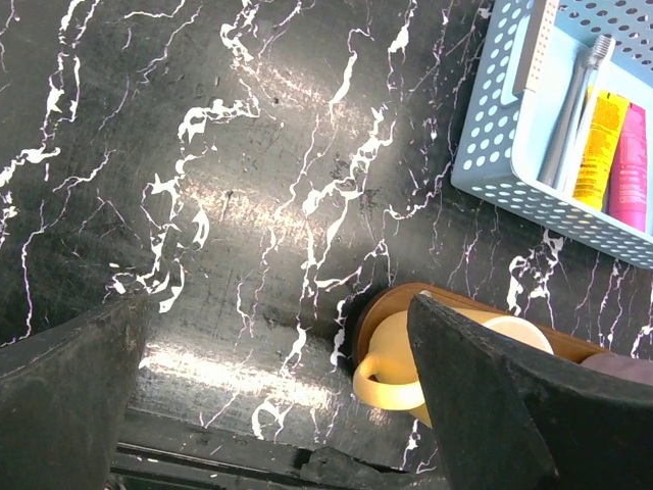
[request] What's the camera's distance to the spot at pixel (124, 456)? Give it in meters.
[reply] 0.293m.
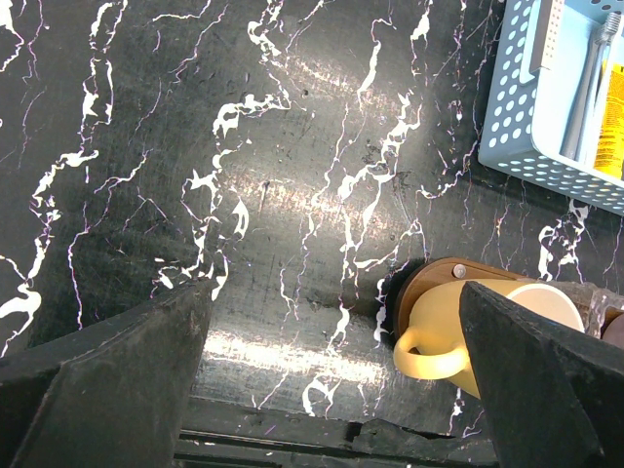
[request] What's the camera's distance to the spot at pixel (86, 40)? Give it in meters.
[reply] 0.296m.
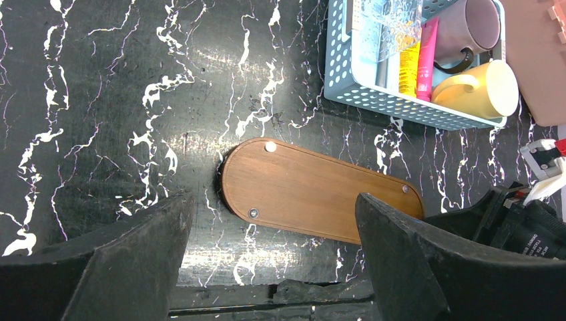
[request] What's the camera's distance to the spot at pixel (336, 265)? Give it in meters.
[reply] 0.391m.
